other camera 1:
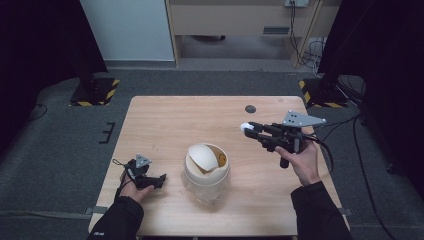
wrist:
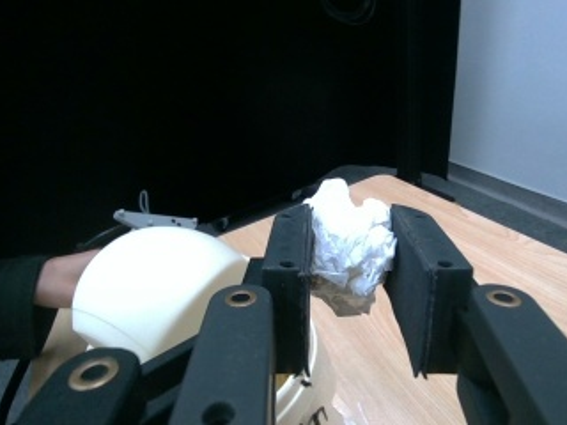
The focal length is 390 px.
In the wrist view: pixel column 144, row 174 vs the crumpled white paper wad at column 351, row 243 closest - the crumpled white paper wad at column 351, row 243
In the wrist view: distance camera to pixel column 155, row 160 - 1.23 m
